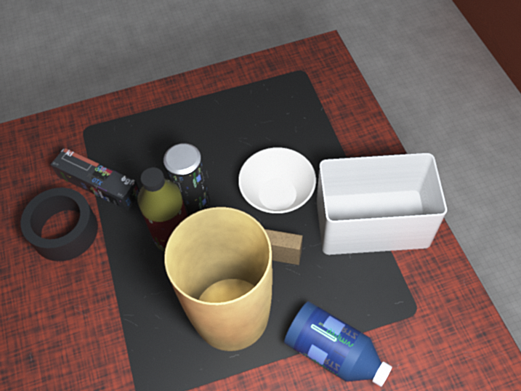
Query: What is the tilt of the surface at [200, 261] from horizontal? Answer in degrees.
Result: Approx. 88 degrees
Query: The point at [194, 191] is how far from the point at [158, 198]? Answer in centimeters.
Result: Approx. 9.1 cm
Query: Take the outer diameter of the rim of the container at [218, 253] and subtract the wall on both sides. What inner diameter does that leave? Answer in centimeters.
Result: Approx. 12.0 cm
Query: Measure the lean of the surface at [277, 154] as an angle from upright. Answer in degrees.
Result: Approx. 30 degrees
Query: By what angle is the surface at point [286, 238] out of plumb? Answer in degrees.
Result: Approx. 90 degrees
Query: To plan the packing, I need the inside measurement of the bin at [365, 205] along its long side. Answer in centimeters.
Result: Approx. 16.4 cm
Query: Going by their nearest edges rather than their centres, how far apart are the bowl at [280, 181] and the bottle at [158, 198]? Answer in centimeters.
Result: Approx. 9.0 cm
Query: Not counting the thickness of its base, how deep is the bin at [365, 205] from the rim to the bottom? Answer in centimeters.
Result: Approx. 10.4 cm
